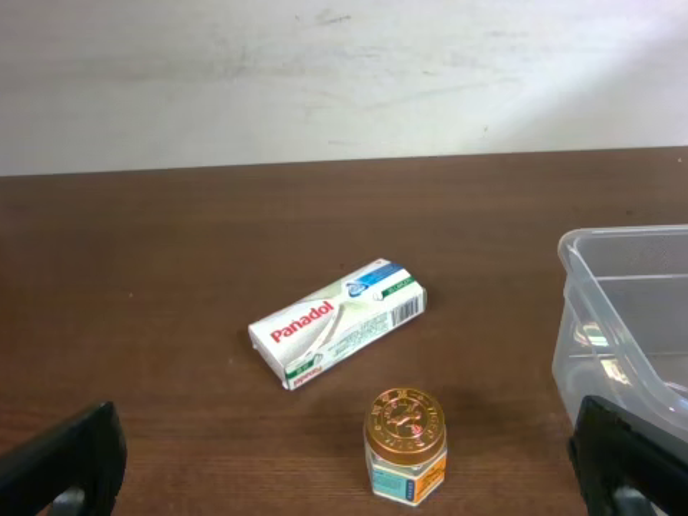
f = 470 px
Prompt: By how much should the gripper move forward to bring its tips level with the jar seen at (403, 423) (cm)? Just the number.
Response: 9.5

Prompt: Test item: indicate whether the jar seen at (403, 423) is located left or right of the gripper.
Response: right

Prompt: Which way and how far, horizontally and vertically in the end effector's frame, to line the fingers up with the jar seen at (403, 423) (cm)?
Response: 2.5 to the right, 9.7 down

